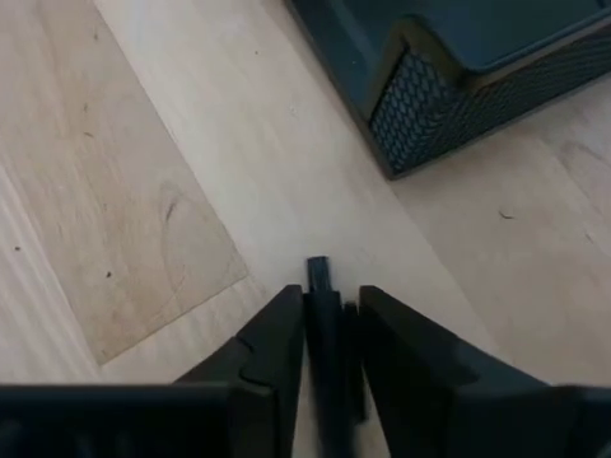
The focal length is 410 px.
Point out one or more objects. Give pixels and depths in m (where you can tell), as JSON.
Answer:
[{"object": "organizer", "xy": [479, 57]}, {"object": "small black clip", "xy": [321, 295], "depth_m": 0.106}]

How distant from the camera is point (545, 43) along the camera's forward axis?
3.01 inches

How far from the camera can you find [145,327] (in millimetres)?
112

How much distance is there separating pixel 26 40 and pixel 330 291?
0.422 feet

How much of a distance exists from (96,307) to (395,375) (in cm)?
8.5

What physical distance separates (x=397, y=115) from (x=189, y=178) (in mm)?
62

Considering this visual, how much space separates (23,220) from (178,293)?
0.053 m

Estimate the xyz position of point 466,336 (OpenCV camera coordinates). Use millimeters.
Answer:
(43, 29, 112)

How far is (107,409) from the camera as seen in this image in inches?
1.31

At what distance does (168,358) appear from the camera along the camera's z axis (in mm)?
111

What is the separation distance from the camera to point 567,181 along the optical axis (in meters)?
0.122

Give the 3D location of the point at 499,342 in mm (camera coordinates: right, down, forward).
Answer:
(52, 31, 112)

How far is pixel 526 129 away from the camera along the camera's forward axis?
12.5 centimetres

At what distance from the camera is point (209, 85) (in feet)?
0.420

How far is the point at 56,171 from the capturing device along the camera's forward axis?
0.122 metres

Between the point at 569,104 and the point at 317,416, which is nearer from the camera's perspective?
the point at 317,416

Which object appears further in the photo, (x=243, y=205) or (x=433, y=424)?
(x=243, y=205)
